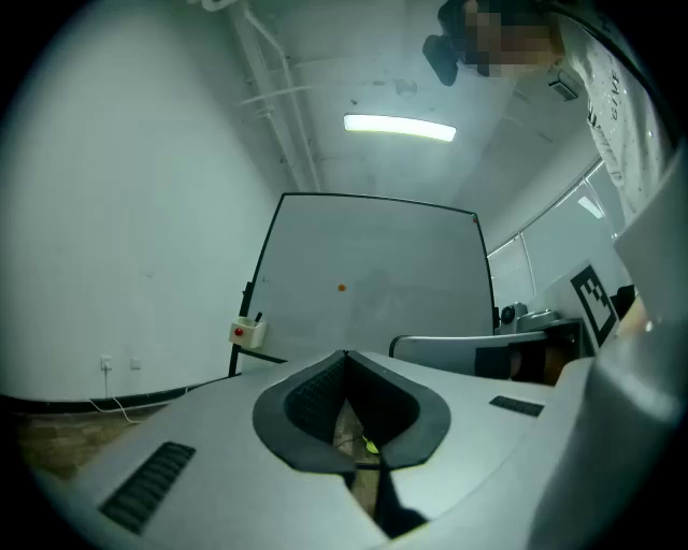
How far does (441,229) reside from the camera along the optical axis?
0.89 metres

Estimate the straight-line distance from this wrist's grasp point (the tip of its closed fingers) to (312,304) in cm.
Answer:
68.1

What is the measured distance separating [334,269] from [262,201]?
89.60 inches

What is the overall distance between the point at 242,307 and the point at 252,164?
7.365 feet

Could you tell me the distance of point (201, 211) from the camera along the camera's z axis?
132.3 centimetres

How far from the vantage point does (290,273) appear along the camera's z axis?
2.671 ft

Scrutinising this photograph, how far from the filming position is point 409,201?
96.0 cm

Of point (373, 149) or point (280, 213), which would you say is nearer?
point (280, 213)

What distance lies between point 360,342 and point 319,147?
10.659ft

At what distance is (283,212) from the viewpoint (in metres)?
0.94

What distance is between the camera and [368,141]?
2.33 metres

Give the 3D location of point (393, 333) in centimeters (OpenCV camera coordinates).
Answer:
(23.0, 28.2, 71.6)

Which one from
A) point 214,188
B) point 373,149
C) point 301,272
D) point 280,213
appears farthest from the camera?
point 373,149

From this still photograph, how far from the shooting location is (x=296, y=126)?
1978 millimetres

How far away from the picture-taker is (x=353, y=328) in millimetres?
728

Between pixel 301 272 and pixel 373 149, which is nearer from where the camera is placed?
pixel 301 272

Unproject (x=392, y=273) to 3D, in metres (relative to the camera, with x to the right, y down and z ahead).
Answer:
(0.246, 0.000, 0.808)

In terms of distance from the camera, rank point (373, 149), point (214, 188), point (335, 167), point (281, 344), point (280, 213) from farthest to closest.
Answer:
point (335, 167) → point (373, 149) → point (214, 188) → point (280, 213) → point (281, 344)

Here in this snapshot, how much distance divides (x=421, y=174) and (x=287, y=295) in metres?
3.35

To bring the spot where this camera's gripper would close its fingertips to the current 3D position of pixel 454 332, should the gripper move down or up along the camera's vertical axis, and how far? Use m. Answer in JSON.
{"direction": "down", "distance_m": 0.247}

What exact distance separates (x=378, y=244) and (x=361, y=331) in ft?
1.51

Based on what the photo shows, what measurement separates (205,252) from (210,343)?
3.523ft

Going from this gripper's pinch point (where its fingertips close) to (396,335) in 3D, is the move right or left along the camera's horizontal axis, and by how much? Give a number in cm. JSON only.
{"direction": "right", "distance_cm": 23.2}

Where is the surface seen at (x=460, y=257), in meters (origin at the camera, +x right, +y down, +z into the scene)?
(0.677, -0.095, 0.830)

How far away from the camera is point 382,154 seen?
2508 millimetres

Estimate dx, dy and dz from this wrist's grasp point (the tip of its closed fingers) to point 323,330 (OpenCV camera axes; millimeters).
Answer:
(-108, 211, 616)

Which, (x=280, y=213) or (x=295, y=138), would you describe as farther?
(x=295, y=138)
